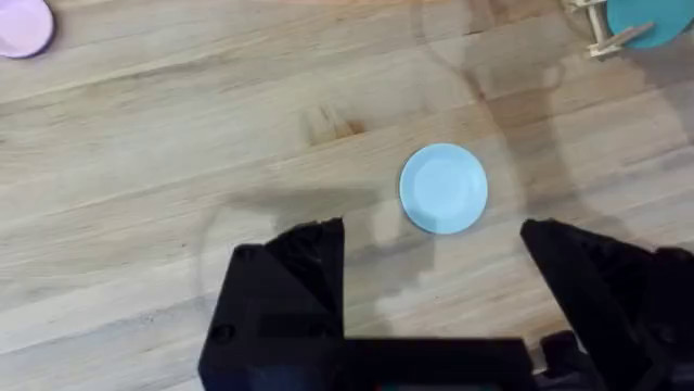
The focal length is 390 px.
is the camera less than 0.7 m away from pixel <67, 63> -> Yes
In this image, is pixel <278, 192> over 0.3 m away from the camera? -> Yes
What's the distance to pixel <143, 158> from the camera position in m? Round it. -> 0.47
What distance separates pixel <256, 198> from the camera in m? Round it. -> 0.48
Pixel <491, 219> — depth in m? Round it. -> 0.51
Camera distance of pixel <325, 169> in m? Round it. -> 0.49
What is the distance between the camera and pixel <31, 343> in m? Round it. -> 0.45
